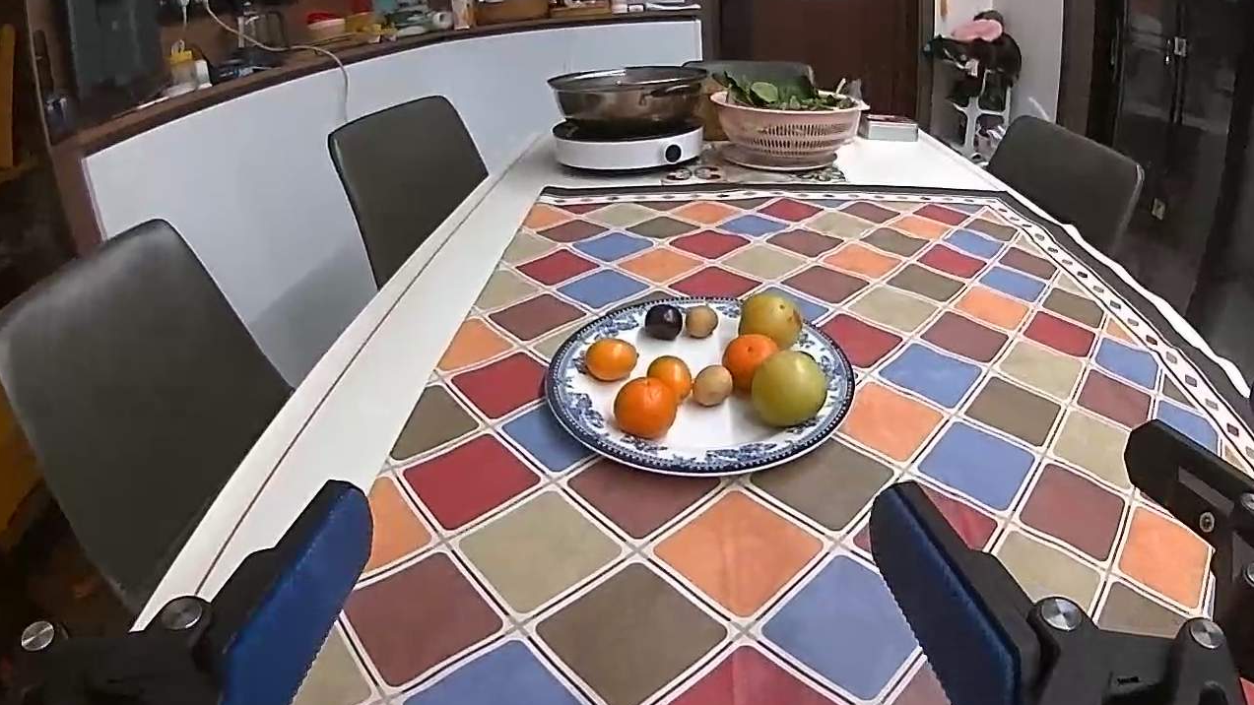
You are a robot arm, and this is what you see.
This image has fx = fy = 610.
In the robot's view, is the orange at (x=646, y=403) narrower than 2 cm? True or false? -> False
Hey, the place where the blue-rimmed plate at (x=723, y=438) is: how would the orange at (x=646, y=403) have to move to get there, in the camera's left/right, up/down and forward/back? Round it. -> 5 cm to the right, 2 cm down and 1 cm forward
